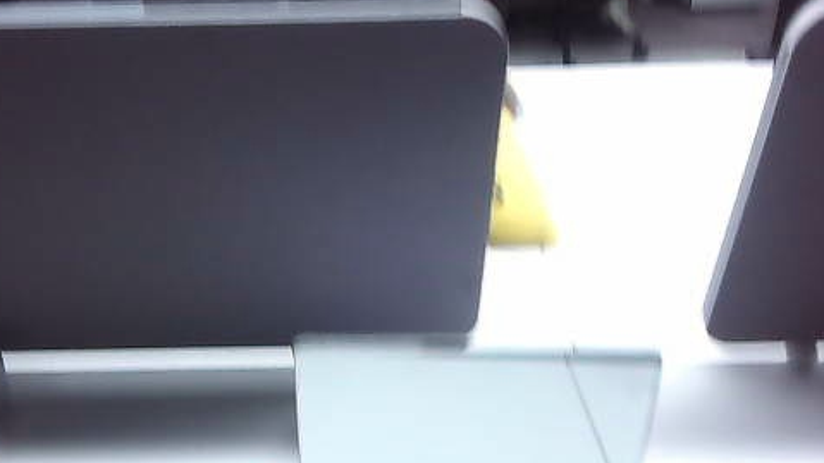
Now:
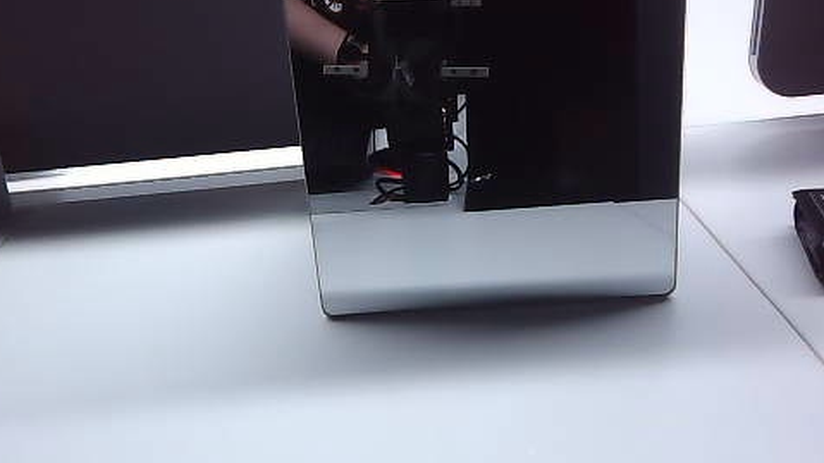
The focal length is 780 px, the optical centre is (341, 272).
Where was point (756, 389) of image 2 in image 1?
out of view
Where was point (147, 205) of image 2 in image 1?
[141, 409]
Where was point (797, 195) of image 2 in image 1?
out of view
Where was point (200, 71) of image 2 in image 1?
[197, 290]
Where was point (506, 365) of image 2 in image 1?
out of view
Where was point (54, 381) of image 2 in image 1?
out of view
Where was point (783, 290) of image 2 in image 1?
out of view
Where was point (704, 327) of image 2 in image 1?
out of view
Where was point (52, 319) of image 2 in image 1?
out of view
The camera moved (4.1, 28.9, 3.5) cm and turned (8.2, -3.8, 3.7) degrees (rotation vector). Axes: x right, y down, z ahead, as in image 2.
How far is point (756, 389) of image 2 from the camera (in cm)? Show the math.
Same point in image 1: out of view, so can't triangulate
Depth by eye ≈ 35.9 cm
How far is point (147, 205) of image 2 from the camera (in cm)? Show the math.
Same point in image 1: (141, 409)
Lens distortion: small
Corrected for the turn = (141, 409) rotated by (-8.2, 3.8, -3.7) degrees = (202, 536)
Disparity in y = 536 - 205 = 331 px
Pixels from centre = 536 - 272 = 264 px
Depth = (focal length · move down - pixels from centre · move ahead) / disparity = (780 · 28.9 - 264 · 3.5) / 331 = (22542 - 924) / 331 = 21618 / 331 = 65.3 cm
